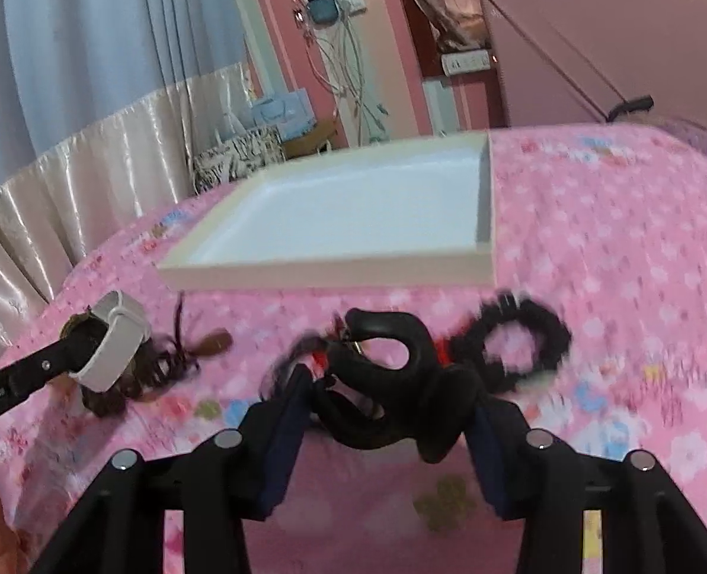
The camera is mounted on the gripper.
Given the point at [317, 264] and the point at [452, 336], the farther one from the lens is the point at [317, 264].
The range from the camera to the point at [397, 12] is 85.3 centimeters.
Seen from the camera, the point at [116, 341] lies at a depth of 17.3 centimeters.
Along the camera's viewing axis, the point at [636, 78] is 67.6 centimeters out.
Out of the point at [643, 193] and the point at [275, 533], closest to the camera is the point at [275, 533].
